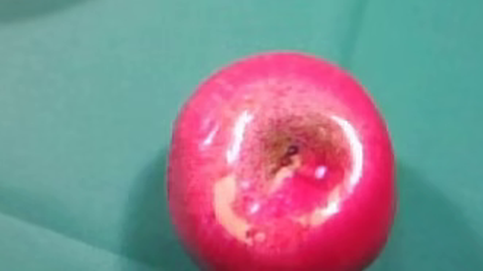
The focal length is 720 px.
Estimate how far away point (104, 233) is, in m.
0.269
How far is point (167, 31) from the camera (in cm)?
28.9
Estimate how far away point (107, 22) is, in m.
0.289
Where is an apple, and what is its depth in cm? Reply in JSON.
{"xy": [280, 169], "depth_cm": 20.8}
